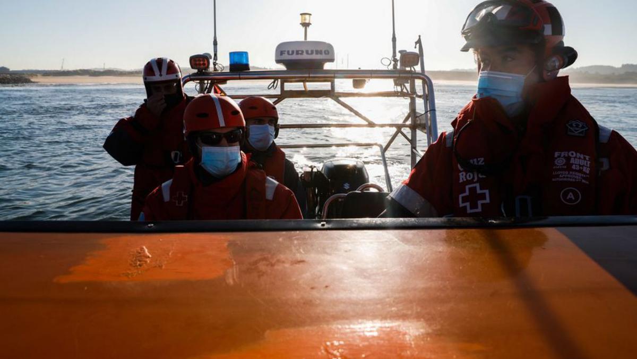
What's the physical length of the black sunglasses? About 14 cm
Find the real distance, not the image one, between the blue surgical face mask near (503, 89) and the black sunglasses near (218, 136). About 88 cm
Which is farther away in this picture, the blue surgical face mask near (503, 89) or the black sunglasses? The black sunglasses
